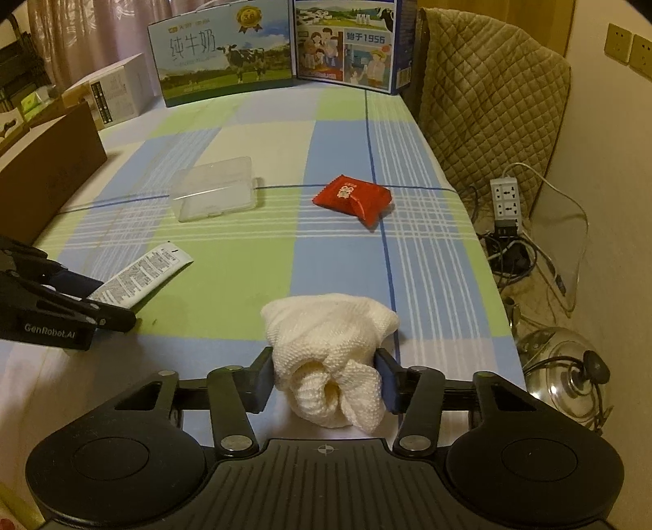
**What distance is the point at <555, 102> from the camera at? Roughly is fine.**
Roughly 495 mm from the viewpoint.

**Calculate the distance from the point at <555, 102> to the point at <409, 426>. Roughly is fine.**
It's about 849 mm.

**Is the distance from the camera to the point at <462, 304> smaller than the distance from the camera to the point at <409, 426>?**
no

**From where this photo was taken, how far away is the point at <317, 59>? Roughly is fine.**
I'd estimate 491 mm.

**As seen in the photo, which lies farther from the camera: the point at <556, 355> or the point at <193, 126>?**
The point at <193, 126> is more distant.

**What distance is the point at <412, 448> from the camera at? Roughly is fine.**
Estimated at 56 mm.

